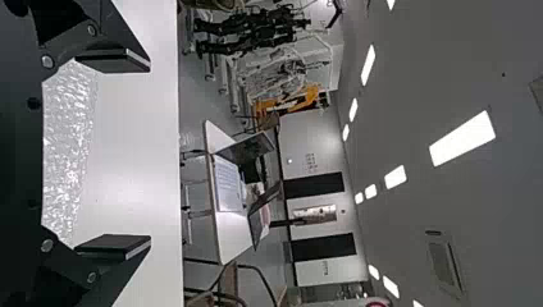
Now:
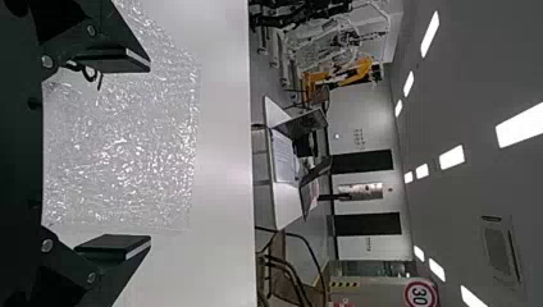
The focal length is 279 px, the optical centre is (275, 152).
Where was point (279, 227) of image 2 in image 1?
[225, 260]
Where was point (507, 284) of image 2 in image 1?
[452, 295]
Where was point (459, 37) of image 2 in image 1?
[392, 68]
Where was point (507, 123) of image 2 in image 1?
[438, 143]
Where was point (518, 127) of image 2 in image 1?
[447, 146]
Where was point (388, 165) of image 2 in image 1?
[340, 187]
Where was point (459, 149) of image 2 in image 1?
[400, 169]
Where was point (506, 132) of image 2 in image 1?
[438, 151]
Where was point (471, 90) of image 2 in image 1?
[407, 114]
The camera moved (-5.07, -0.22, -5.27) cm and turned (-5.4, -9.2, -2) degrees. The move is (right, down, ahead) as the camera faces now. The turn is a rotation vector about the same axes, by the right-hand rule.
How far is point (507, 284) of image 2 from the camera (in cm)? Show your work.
Match in image 1: (452, 295)
Lens distortion: small
Corrected for the turn = (452, 295) rotated by (5.4, 9.2, 2) degrees = (506, 285)
Shift in x = 506 - 507 = -1 px, too small to triangulate
Estimated depth ≈ 312.5 cm
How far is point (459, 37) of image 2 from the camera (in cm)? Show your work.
Match in image 1: (392, 68)
Lens distortion: small
Corrected for the turn = (392, 68) rotated by (5.4, 9.2, 2) degrees = (458, 35)
Shift in y = 35 - 37 = -2 px, too small to triangulate
Estimated depth ≈ 386.4 cm
